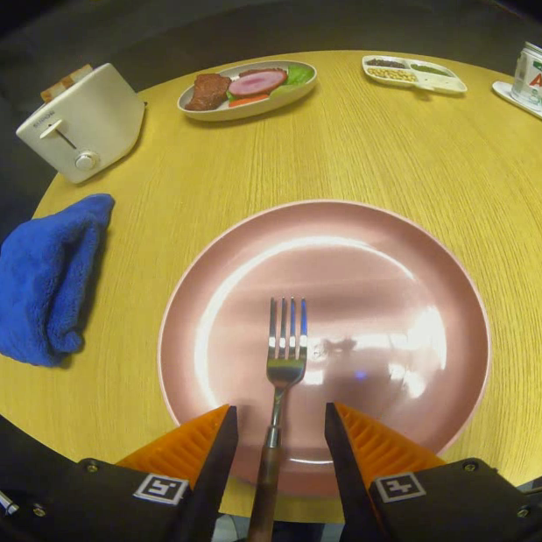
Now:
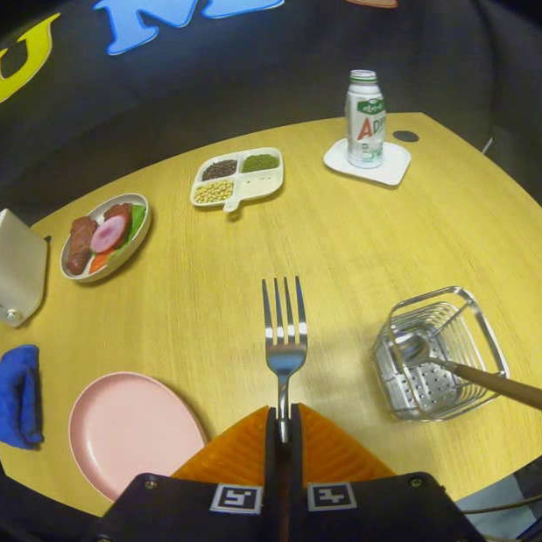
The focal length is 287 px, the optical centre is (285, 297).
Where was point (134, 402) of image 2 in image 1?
[321, 253]
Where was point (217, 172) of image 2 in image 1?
[385, 64]
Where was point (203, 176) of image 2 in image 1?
[370, 63]
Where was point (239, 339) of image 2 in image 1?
[477, 196]
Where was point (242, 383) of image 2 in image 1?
[488, 241]
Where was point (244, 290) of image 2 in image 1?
[466, 155]
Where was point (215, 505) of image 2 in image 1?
on the gripper
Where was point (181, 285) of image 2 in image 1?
[381, 133]
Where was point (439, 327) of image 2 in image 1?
out of view
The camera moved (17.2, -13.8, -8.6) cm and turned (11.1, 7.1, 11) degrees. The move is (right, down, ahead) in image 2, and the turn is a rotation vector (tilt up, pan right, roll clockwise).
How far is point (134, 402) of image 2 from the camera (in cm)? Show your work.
In image 1: (321, 253)
Lens distortion: too large to triangulate
Estimated depth ≈ 28.0 cm
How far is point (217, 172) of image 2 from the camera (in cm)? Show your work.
In image 1: (385, 64)
Lens distortion: too large to triangulate
Estimated depth ≈ 47.5 cm
